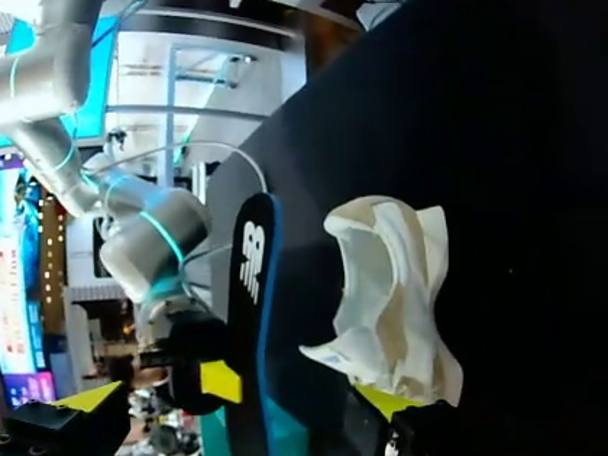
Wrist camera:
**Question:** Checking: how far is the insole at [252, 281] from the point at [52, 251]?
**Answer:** 672.9 cm

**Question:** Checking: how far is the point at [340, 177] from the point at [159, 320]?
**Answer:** 32.7 cm

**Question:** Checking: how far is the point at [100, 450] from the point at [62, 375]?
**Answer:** 728.8 cm

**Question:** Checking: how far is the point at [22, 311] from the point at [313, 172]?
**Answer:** 687.6 cm

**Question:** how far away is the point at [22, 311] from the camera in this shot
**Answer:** 407.9 cm

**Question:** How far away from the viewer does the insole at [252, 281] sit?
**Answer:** 21.1 cm

